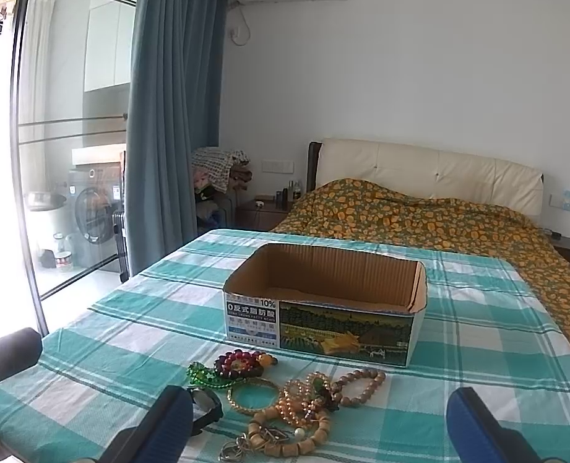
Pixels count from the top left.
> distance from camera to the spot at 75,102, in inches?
109.6 inches.
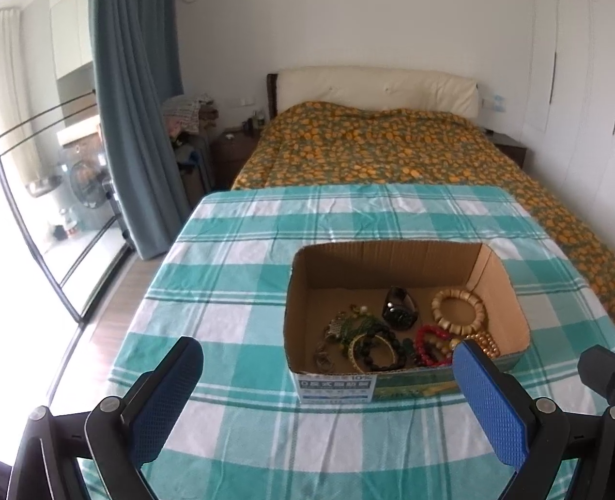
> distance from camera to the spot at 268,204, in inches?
28.8 inches.
